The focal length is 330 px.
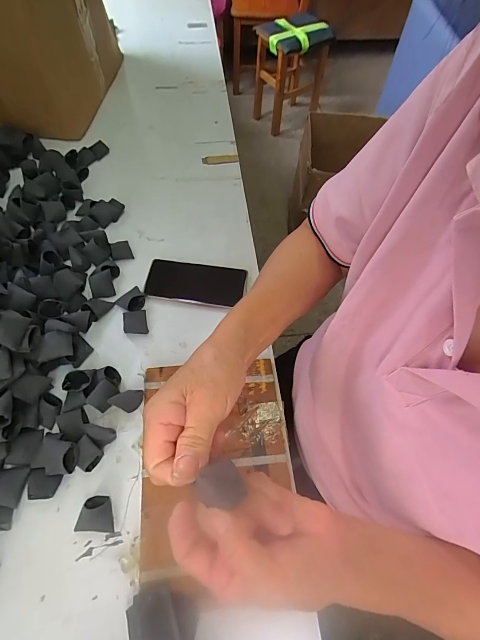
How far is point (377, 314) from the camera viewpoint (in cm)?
27.8

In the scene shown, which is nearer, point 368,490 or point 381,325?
point 381,325

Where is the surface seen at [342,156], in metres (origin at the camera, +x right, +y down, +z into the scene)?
(0.420, -0.672, 1.377)

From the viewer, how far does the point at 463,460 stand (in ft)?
0.74

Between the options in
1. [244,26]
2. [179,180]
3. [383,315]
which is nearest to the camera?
[383,315]

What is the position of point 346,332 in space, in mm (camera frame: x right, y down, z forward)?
(97, 11, 302)

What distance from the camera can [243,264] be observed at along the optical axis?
56.9 centimetres

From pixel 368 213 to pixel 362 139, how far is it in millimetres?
1339

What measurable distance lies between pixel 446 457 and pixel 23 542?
0.45 meters

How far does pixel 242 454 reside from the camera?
1.380 feet

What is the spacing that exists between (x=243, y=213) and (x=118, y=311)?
29.4cm

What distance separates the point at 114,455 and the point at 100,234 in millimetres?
348

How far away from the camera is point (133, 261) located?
0.58 metres

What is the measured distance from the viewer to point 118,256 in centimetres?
57.1

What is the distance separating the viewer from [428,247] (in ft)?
0.78

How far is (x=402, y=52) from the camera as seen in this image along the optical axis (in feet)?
4.29

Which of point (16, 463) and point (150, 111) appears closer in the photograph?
point (16, 463)

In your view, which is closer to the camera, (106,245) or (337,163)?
(106,245)

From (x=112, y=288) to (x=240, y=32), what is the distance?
2001 mm

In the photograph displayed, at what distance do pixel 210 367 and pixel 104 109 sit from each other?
788mm

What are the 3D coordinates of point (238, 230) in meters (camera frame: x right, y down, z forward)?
(-0.002, -0.166, 0.619)

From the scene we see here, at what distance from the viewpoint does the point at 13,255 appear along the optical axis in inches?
20.29

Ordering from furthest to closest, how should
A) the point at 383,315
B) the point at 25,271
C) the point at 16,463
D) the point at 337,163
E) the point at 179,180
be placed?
the point at 337,163 > the point at 179,180 > the point at 25,271 > the point at 16,463 > the point at 383,315
